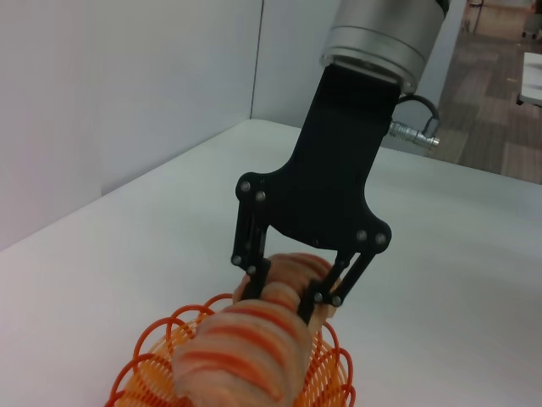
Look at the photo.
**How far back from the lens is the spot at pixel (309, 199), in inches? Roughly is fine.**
10 in.

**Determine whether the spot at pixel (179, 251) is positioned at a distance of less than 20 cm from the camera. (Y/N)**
N.

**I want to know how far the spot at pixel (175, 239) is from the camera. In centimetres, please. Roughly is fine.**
52 cm.

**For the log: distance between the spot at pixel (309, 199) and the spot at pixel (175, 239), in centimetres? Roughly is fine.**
29 cm.

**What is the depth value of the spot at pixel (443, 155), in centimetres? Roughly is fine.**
216 cm.

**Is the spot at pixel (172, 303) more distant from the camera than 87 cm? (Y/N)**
N.

